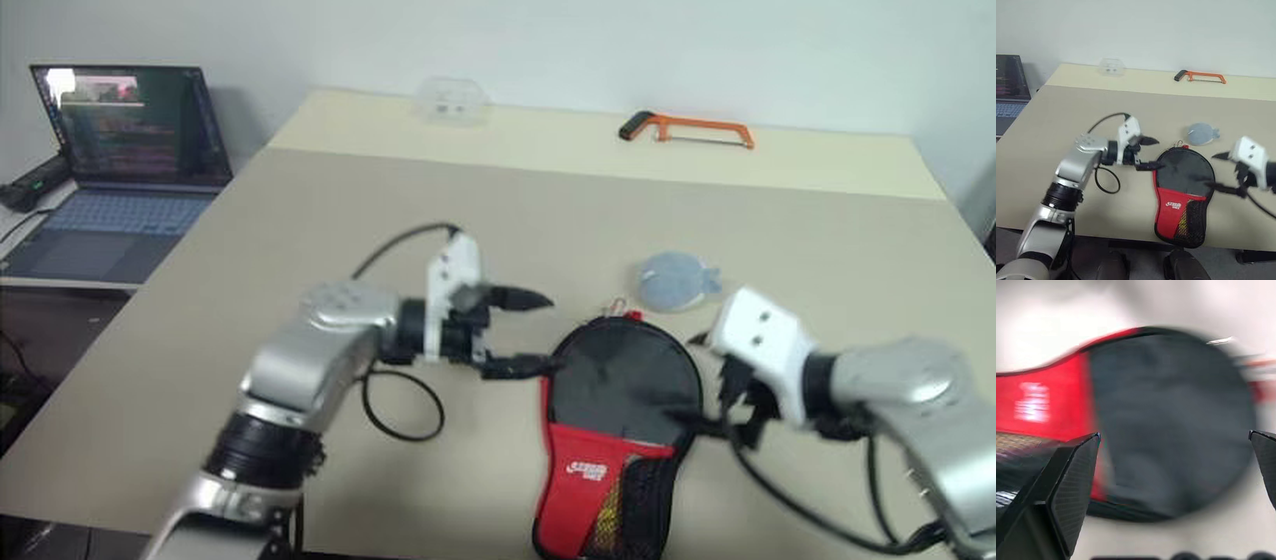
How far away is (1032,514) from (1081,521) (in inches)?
1.12

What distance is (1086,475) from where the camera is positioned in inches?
3.47

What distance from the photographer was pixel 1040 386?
225 mm

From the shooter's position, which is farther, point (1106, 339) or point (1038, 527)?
point (1106, 339)

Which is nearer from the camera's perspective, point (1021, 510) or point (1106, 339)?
point (1021, 510)

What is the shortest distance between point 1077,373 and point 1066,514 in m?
0.182

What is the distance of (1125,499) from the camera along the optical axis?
0.662 ft

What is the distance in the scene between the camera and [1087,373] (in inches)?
9.12

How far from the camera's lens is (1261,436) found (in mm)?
95

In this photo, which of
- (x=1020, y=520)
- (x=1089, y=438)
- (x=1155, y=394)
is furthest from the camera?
(x=1155, y=394)

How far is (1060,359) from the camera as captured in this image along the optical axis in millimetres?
240

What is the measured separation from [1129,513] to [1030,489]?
5.87 inches

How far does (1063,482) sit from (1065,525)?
0.043ft

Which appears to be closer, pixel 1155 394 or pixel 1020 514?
pixel 1020 514

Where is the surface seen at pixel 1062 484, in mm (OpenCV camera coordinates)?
(-21, 18, 66)

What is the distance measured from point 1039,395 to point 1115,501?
0.121m

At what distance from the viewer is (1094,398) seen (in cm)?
22.6

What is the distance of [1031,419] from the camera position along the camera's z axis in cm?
21.4

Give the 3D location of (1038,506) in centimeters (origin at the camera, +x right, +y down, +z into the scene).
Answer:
(-2.5, 2.2, 5.9)

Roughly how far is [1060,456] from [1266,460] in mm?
78

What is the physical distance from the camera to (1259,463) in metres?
0.097

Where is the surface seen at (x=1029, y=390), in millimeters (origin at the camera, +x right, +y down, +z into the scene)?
(-101, -28, 223)

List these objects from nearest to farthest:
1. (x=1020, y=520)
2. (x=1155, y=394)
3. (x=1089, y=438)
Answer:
(x=1020, y=520)
(x=1089, y=438)
(x=1155, y=394)
